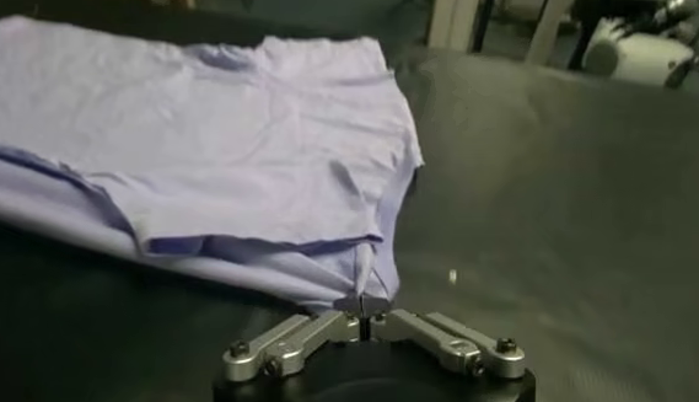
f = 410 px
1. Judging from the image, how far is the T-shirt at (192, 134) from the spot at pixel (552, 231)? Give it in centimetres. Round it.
A straight line from the T-shirt at (192, 134) to the spot at pixel (552, 231) would be 30cm long.
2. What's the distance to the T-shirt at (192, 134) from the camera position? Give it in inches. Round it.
Seen from the camera, the T-shirt at (192, 134) lies at a depth of 14in.
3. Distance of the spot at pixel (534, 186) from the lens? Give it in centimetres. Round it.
From the viewpoint of this photo, the spot at pixel (534, 186) is 34cm away.
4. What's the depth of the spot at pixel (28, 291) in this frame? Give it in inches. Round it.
The depth of the spot at pixel (28, 291) is 9in.
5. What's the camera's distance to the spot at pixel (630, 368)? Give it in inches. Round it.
Looking through the camera, the spot at pixel (630, 368) is about 9in away.
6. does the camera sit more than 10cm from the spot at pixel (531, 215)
yes
